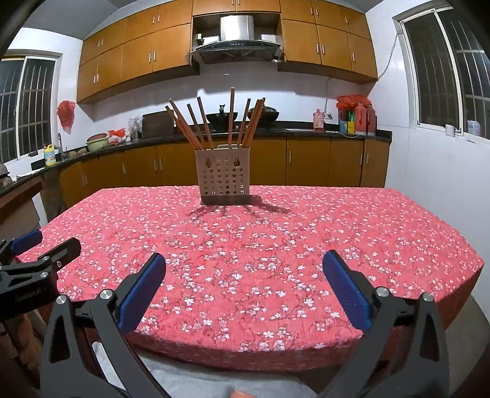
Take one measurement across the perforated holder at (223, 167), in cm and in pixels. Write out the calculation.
True size ≈ 12.7 cm
Edge pixels: (198, 175), (249, 173)
Size in pixels = √((249 - 198)² + (175 - 173)²) = 51 px
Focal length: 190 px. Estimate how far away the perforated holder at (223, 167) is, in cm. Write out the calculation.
Distance from the camera = focal length × true size / size in pixels = 190 × 12.7 / 51 = 47.3 cm
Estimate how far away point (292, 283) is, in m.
0.234
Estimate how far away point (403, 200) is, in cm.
47.7
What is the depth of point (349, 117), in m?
1.792
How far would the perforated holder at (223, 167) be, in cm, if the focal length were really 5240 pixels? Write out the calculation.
Distance from the camera = focal length × true size / size in pixels = 5240 × 12.7 / 51 = 1304.9 cm
